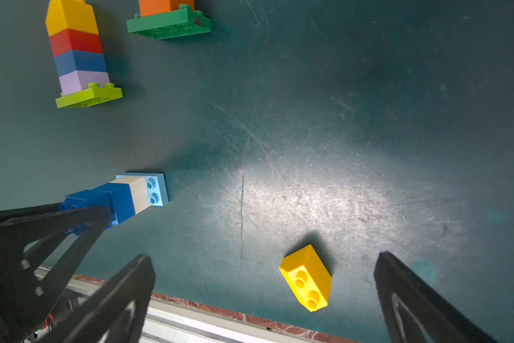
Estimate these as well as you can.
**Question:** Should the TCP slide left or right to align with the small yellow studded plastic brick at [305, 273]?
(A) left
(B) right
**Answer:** B

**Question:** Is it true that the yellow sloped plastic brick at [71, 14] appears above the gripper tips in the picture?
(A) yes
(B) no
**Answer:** A

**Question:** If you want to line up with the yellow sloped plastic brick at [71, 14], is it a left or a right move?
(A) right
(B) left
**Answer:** B

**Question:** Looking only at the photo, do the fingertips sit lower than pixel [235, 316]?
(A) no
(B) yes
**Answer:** A

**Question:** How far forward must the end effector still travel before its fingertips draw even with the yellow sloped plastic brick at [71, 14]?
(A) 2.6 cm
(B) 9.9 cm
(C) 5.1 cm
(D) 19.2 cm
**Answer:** D

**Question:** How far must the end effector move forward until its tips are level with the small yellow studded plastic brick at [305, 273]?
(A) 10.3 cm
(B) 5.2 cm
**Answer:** B

